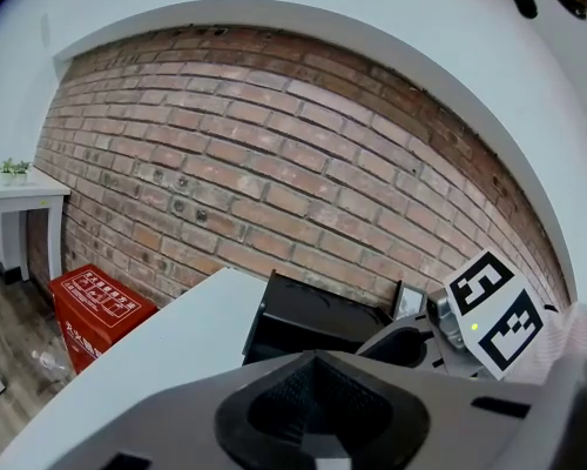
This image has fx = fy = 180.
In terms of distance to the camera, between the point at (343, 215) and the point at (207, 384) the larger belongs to the point at (343, 215).
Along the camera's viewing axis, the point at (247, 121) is 42 centimetres out.
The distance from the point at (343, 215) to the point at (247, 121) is 35 centimetres.
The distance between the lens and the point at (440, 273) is 43 centimetres.
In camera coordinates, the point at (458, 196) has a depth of 41 centimetres.
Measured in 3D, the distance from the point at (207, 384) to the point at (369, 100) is 61 centimetres.
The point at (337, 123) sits 42 centimetres from the camera.
